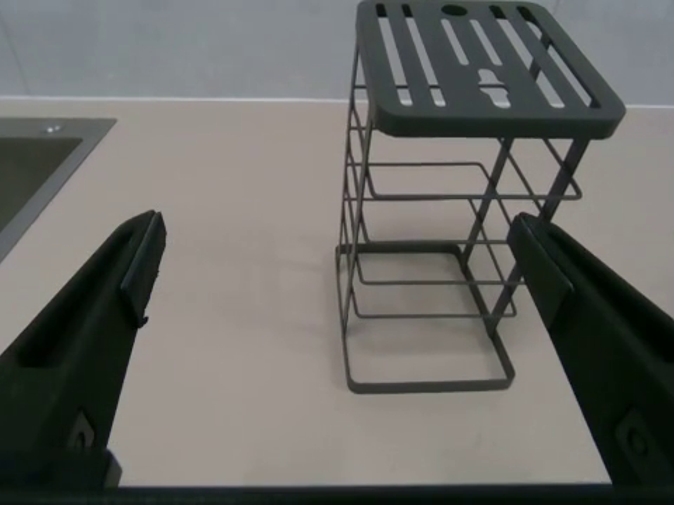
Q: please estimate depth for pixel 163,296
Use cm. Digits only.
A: 37.6
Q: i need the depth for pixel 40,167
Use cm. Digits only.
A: 59.0
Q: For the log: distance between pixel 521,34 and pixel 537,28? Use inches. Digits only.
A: 1.0
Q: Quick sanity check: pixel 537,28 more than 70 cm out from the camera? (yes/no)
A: no
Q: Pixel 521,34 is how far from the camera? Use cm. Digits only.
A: 26.7
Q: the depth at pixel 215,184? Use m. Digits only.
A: 0.510
